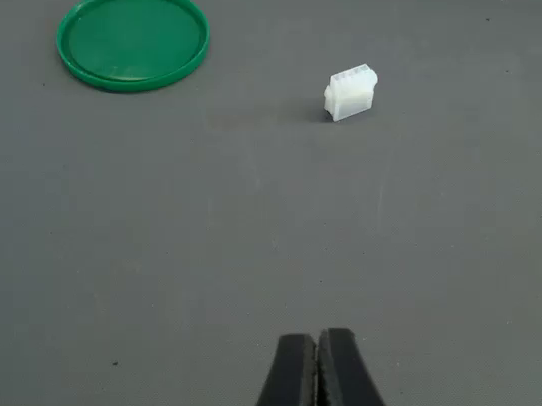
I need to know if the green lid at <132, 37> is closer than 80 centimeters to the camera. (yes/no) yes
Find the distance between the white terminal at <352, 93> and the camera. 33.2 centimeters
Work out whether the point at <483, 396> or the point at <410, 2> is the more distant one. the point at <410, 2>
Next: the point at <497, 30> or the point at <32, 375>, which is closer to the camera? the point at <32, 375>
